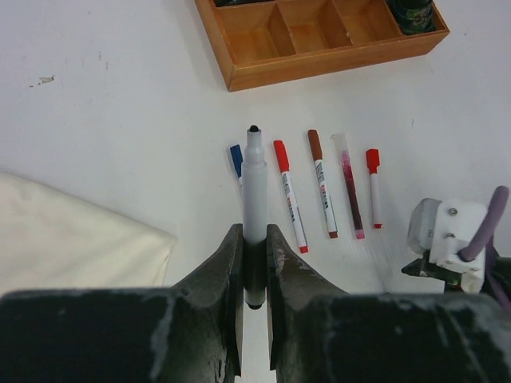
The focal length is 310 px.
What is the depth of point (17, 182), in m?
0.301
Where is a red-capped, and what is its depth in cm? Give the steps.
Pixel: (279, 147)
Edge pixels: (277, 140), (285, 171)
Apparent span = √((285 - 277)² + (171 - 140)²) = 32 px
Physical span ≈ 3.9 cm
Depth = focal length × physical span / apparent span = 310 × 3.9 / 32 = 37.8 cm
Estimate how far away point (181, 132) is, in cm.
37.2
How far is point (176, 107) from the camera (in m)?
0.379
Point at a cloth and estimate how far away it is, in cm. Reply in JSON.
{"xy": [62, 242], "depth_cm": 30.0}
